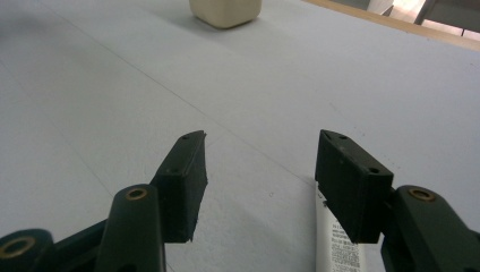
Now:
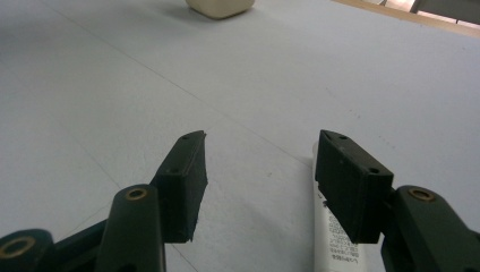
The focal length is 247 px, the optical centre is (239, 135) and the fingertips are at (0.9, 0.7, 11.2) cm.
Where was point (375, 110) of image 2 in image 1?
[380, 127]
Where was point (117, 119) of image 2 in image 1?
[117, 131]
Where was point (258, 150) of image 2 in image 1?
[260, 167]
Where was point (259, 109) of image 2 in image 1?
[262, 124]
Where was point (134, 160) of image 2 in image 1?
[133, 174]
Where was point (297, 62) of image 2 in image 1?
[301, 75]
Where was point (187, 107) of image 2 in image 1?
[189, 120]
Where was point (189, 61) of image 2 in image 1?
[193, 72]
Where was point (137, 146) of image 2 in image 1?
[137, 160]
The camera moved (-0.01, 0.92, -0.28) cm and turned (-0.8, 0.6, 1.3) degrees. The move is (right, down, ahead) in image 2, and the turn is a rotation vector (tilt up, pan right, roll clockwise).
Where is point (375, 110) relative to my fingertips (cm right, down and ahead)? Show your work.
Match in image 1: (380, 127)
Lens distortion: small, but the shift is too small to rely on once the turn is undone
Depth by eye: about 20.5 cm
Right of the camera = (x - centre x) * depth / focal length = (375 - 239) * 20.5 / 247 = 11.3 cm
Down from the camera = (y - centre y) * depth / focal length = (110 - 135) * 20.5 / 247 = -2.1 cm
From the fingertips = (right, down, depth) - fingertips = (11.3, -2.1, 20.5) - (0.9, 0.7, 11.2) = (10.4, -2.8, 9.3) cm
Between the fingers? no
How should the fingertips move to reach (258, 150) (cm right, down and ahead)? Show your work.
Match in image 1: (260, 167)
Lens distortion: small
Without the rotation = (260, 167) rotated by (0.8, -0.6, -1.3) degrees = (258, 163)
Disparity in y = 163 - 150 = 13 px
Pixels from centre = 163 - 135 = 28 px
Depth = (focal length * move down - pixels from centre * move ahead) / disparity = (247 * 0.92 - 28 * (-0.28)) / 13 = (227.24 - (-7.84)) / 13 = 235.08 / 13 = 18.1 cm
Right of the camera = (x - centre x) * depth / focal length = (258 - 239) * 18.1 / 247 = 1.4 cm
Down from the camera = (y - centre y) * depth / focal length = (150 - 135) * 18.1 / 247 = 1.1 cm
From the fingertips = (right, down, depth) - fingertips = (1.4, 1.1, 18.1) - (0.9, 0.7, 11.2) = (0.5, 0.4, 6.9) cm
Between the fingers? no
